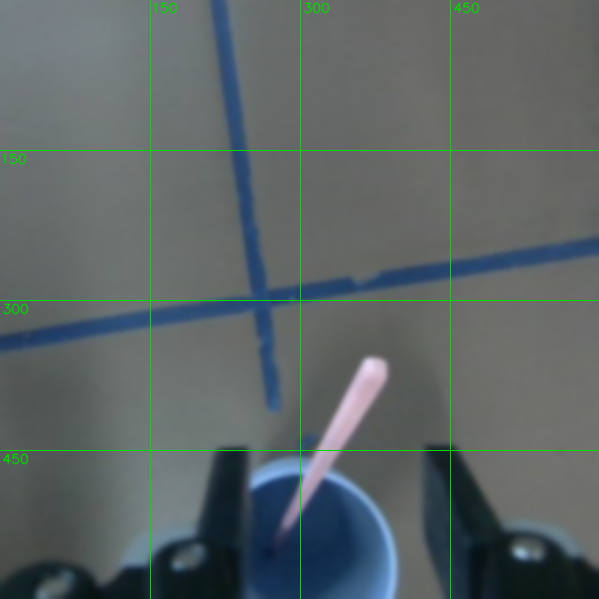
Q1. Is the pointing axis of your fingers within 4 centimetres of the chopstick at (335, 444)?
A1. yes

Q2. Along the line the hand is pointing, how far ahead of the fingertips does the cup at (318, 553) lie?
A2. 20.6 centimetres

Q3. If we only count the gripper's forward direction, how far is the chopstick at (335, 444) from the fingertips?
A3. 8.7 centimetres

